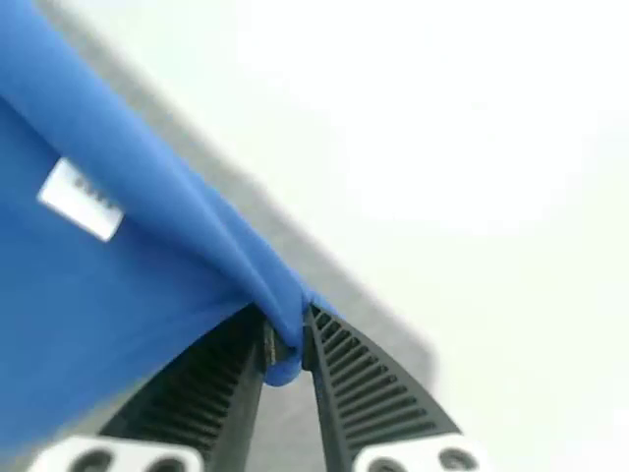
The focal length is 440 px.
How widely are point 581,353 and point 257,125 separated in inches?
19.25

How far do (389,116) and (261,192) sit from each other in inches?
7.02

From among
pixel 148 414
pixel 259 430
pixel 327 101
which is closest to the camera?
pixel 148 414

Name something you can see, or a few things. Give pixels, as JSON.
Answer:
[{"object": "small white label", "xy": [81, 200]}, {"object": "blue shirt", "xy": [109, 286]}]

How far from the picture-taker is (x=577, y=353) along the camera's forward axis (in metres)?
0.564

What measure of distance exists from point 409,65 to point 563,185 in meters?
0.219

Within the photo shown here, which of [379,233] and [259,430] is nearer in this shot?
[259,430]

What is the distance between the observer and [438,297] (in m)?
0.626

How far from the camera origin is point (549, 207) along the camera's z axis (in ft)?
1.676

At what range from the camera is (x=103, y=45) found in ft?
1.487

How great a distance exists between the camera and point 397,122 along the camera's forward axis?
0.478m

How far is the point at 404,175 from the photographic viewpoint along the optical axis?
0.514 m

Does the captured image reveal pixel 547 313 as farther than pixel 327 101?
Yes

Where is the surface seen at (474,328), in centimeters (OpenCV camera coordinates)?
(22.0, 13.6, 65.4)

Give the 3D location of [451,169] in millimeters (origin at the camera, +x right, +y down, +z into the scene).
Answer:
(143, -76, 502)

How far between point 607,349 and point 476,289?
0.547 feet

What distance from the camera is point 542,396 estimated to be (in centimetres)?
57.4

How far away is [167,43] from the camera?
46.1cm
